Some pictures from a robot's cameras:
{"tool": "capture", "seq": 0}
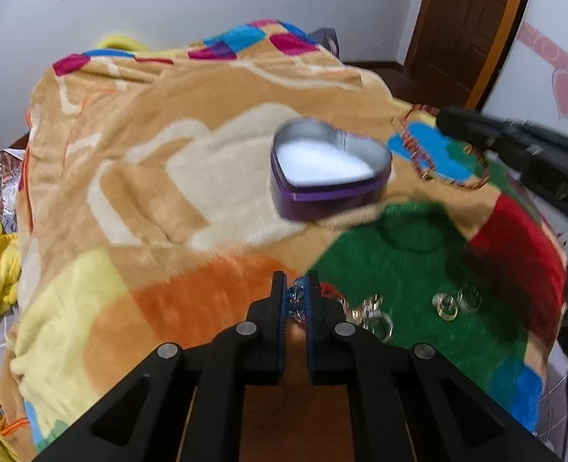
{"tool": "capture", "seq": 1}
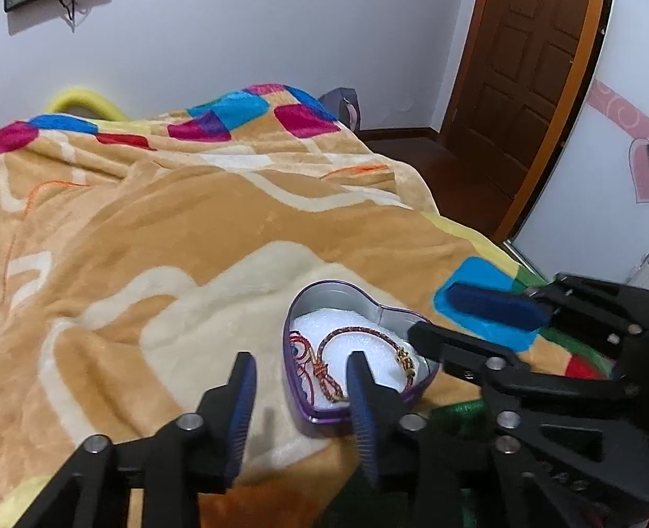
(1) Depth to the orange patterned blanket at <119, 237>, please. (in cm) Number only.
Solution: 22.6
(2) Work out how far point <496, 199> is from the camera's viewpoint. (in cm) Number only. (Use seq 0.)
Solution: 19.5
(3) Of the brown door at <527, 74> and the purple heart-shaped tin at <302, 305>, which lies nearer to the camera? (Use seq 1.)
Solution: purple heart-shaped tin
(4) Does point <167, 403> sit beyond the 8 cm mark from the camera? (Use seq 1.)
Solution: Yes.
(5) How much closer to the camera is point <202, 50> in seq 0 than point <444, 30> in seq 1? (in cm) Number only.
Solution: 93.2
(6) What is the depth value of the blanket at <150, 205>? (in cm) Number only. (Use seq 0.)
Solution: 18.9
